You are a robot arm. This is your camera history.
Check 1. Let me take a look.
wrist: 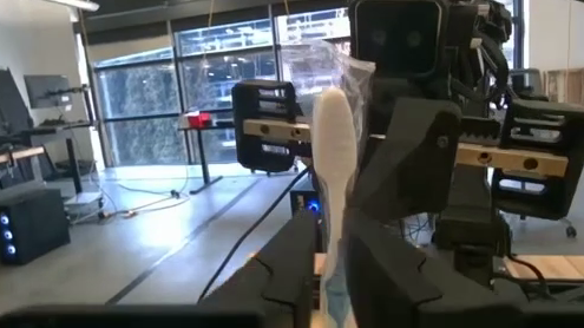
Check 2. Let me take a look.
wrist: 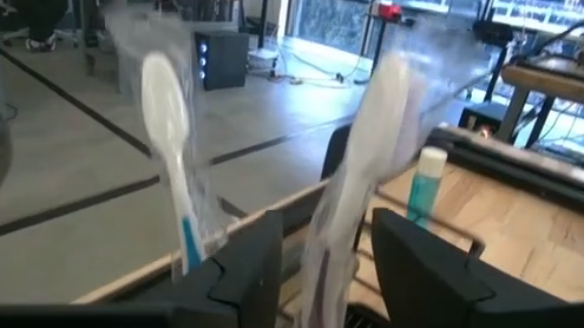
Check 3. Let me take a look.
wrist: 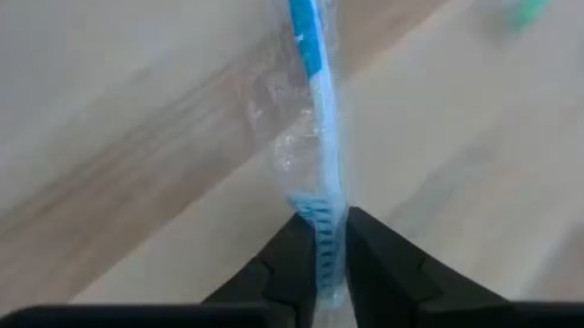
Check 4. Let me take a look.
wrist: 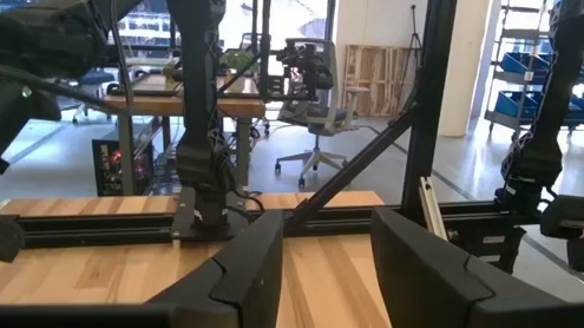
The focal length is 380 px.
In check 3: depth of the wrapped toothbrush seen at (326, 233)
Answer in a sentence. Seen from the camera, the wrapped toothbrush seen at (326, 233) lies at a depth of 0.10 metres.
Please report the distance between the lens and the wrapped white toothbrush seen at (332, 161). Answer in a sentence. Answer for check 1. The depth at the wrapped white toothbrush seen at (332, 161) is 0.12 metres.
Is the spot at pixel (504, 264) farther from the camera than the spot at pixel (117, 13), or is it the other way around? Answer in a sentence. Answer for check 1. Of the spot at pixel (504, 264) and the spot at pixel (117, 13), the more remote from the camera is the spot at pixel (117, 13).
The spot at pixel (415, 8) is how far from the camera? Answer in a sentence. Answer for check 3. The spot at pixel (415, 8) lies at roughly 0.14 metres from the camera.
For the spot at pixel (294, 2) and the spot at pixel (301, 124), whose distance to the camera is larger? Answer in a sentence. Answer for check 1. Of the spot at pixel (294, 2) and the spot at pixel (301, 124), the one farther from the camera is the spot at pixel (294, 2).
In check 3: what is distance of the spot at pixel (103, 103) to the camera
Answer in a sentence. The camera's distance to the spot at pixel (103, 103) comes out to 0.12 metres.
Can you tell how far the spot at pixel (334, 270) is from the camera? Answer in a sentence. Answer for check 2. The camera is separated from the spot at pixel (334, 270) by 0.11 metres.
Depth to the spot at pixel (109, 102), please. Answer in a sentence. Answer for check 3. The spot at pixel (109, 102) appears at a camera distance of 0.12 metres.
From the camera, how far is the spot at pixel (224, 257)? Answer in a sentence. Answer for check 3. Measured from the camera, the spot at pixel (224, 257) is 0.12 metres away.
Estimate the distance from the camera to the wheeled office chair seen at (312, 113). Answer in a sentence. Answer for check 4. Measured from the camera, the wheeled office chair seen at (312, 113) is 2.81 metres away.
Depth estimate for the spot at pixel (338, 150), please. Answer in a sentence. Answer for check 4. The spot at pixel (338, 150) sits 3.58 metres from the camera.
